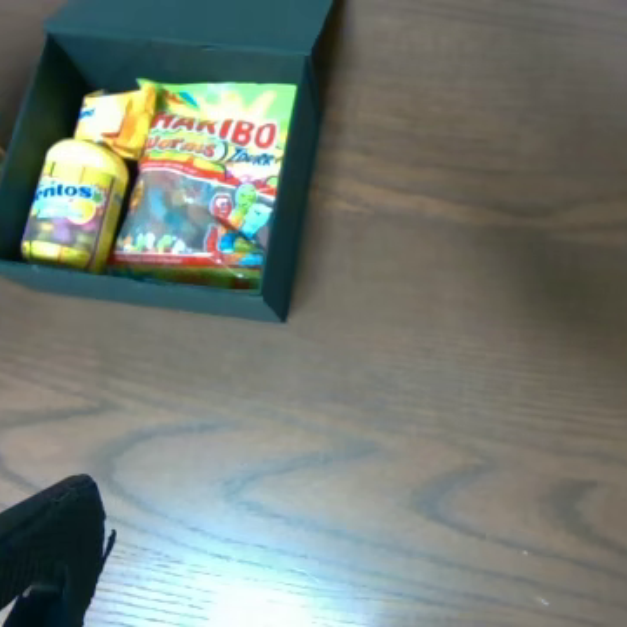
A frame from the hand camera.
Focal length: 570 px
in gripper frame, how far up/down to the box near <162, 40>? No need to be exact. up 8 cm
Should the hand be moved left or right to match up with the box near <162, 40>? left
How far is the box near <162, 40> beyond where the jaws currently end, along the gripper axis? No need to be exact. about 37 cm
